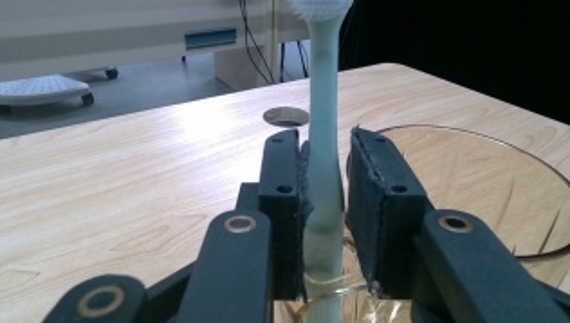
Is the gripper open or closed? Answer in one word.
Open
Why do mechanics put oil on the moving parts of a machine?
Oil reduces friction, so the parts move smoothly and wear out more slowly.
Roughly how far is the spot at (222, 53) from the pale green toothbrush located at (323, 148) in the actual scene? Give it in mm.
Approx. 2012 millimeters
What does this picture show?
A black two-jawed gripper is positioned around the handle of a pale green brush, with clear glassware on a light wooden table.
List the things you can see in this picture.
gripper, pale green brush, clear glassware, wooden table, cables
